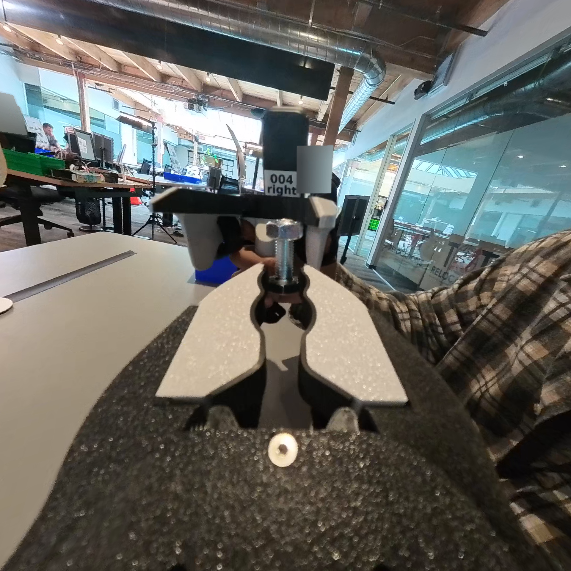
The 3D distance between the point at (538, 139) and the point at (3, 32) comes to 30.9 ft.
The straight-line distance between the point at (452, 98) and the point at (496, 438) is 12.9 ft.
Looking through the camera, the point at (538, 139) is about 7.2 ft away.
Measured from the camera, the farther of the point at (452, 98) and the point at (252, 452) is the point at (452, 98).
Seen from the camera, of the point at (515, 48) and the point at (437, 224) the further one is the point at (437, 224).
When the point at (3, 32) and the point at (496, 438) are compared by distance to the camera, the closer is the point at (496, 438).
